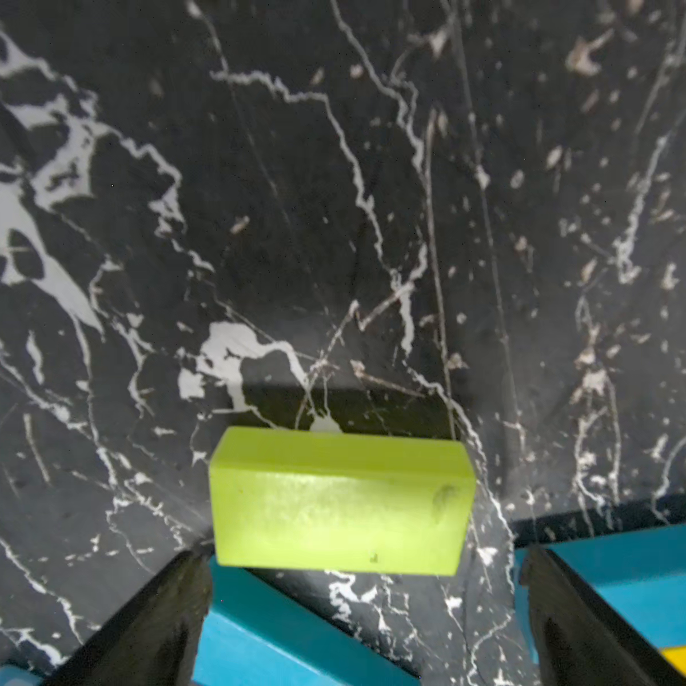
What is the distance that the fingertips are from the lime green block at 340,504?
about 2.0cm
